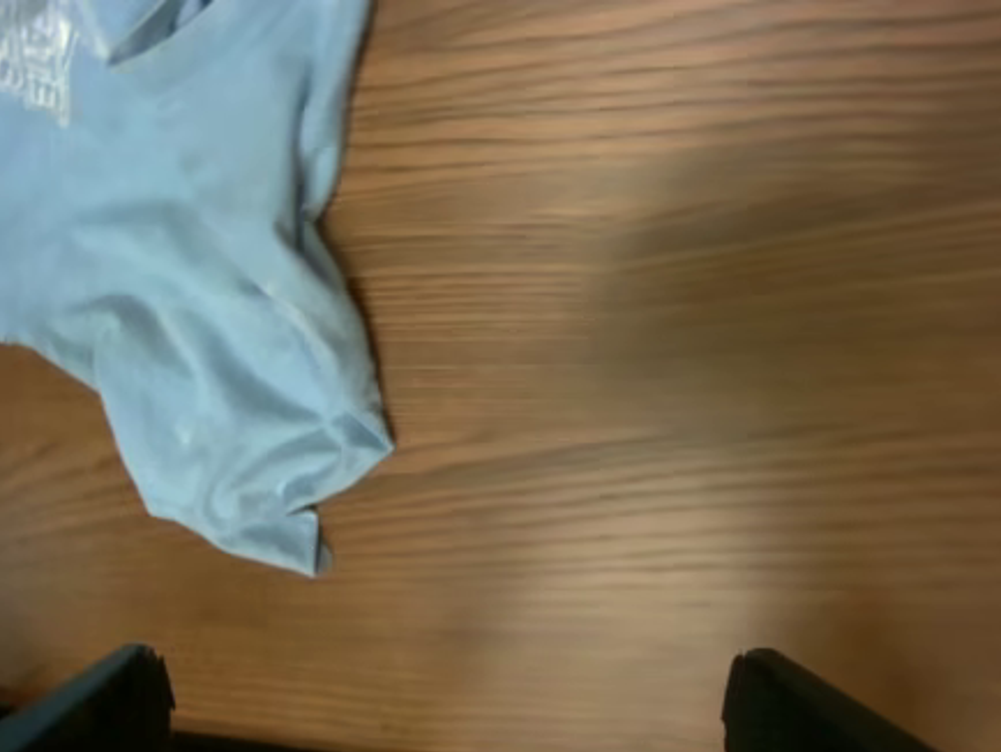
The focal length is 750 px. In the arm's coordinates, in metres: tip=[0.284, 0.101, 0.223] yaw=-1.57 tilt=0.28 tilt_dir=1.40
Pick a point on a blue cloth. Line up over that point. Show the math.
Blue cloth: pixel (24, 171)
Where the gripper would land: (606, 291)
Gap right in the image ≈ -0.286 m
Gap up in the image ≈ 0.042 m
Image right, in the arm's axes = (cos(yaw), sin(yaw)) = (cos(-1.57), sin(-1.57)) = (0.001, -1.000)
Image up, in the arm's axes = (-sin(yaw), cos(yaw)) = (1.000, 0.001)
Move = gap right × image right + gap up × image up = -0.286 × (0.001, -1.000) + 0.042 × (1.000, 0.001) = (0.042, 0.286) m
Target = tip + move = (0.284, 0.101) + (0.042, 0.286) = (0.326, 0.387) m
Length of the move = √(0.042² + 0.286²) = 0.289 m
Lined up to begin with (within 0.02 m)? 0.289 ≥ 0.02, so no
